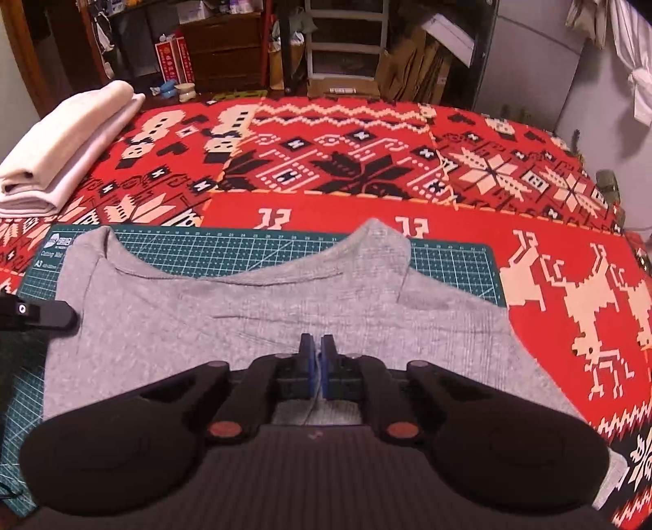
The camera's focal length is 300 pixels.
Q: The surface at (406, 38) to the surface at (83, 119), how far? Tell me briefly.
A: The real-world distance between the surface at (406, 38) and the surface at (83, 119) is approximately 165.3 cm.
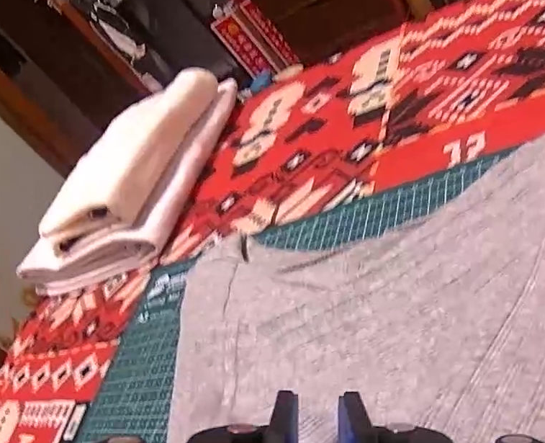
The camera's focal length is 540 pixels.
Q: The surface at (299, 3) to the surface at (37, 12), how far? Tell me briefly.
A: The real-world distance between the surface at (299, 3) and the surface at (37, 12) is approximately 153.3 cm.
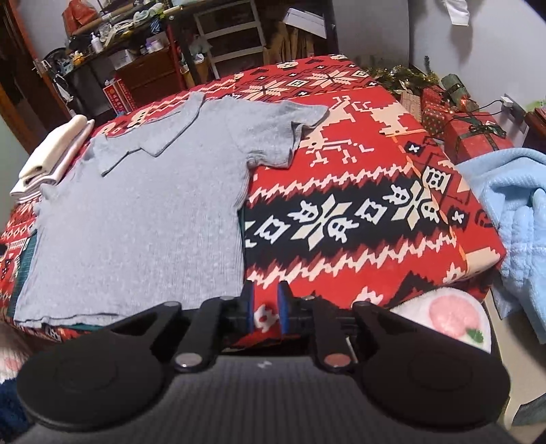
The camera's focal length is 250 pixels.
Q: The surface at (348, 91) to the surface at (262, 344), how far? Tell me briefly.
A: The real-world distance between the surface at (348, 91) and the surface at (262, 344) is approximately 42.4 cm.
